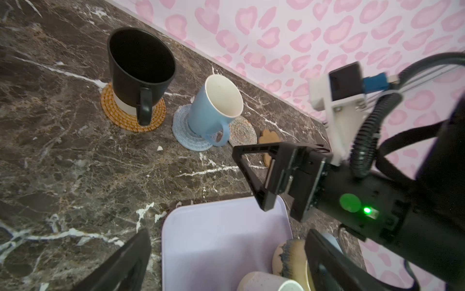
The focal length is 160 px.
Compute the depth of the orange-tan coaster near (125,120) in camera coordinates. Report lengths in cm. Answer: 28.2
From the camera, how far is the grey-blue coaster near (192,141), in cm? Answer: 34.3
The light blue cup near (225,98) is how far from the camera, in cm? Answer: 33.3
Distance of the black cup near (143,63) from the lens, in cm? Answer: 27.1
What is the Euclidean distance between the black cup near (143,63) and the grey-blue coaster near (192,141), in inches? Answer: 6.2
